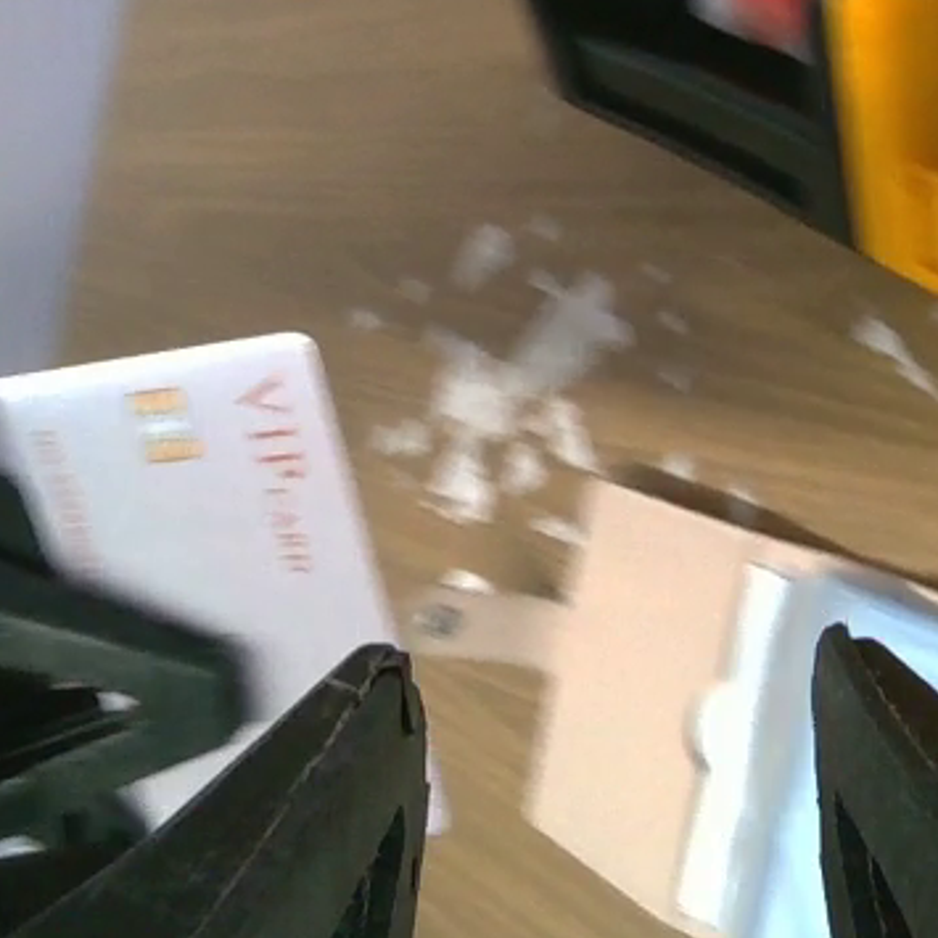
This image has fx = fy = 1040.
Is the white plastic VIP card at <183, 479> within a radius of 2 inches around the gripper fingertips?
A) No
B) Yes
A
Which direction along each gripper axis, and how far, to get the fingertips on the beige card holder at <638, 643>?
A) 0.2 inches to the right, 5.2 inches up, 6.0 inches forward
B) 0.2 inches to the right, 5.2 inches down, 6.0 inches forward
B
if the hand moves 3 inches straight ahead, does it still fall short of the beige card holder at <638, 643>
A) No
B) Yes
B
